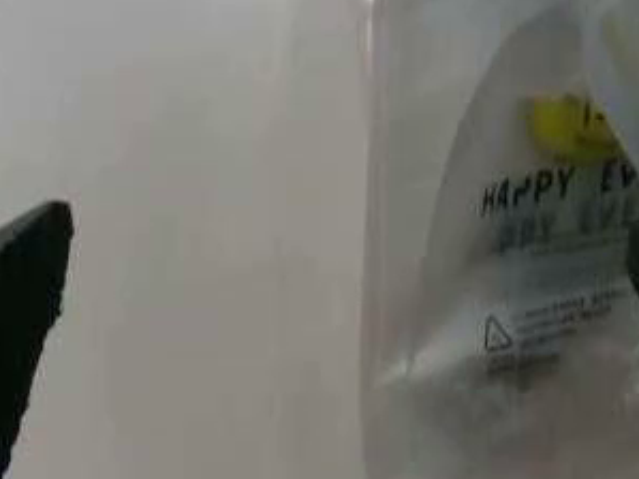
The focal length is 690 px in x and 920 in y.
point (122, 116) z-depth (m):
0.415
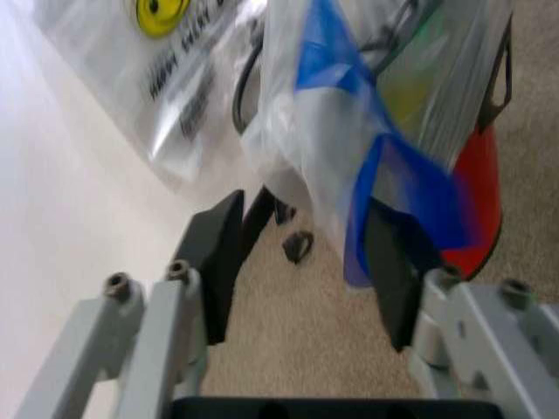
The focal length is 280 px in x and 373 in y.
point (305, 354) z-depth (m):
0.425
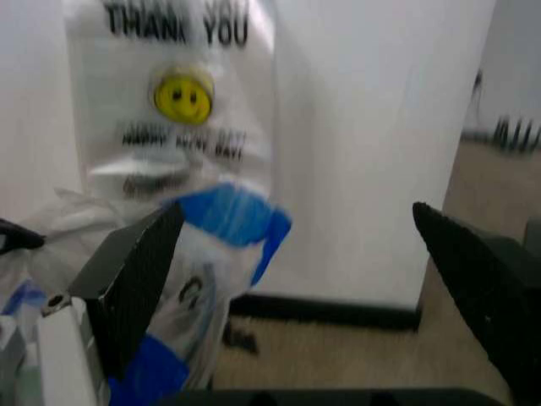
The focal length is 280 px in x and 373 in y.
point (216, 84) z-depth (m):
0.437
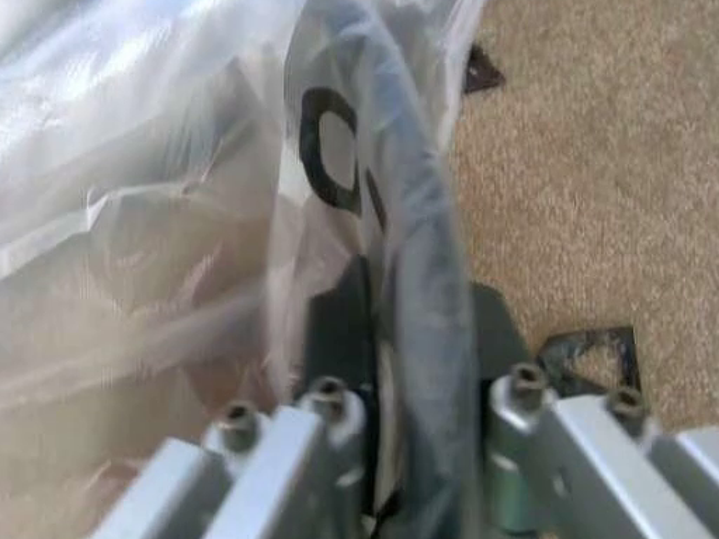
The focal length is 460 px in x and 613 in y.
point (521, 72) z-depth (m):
0.372
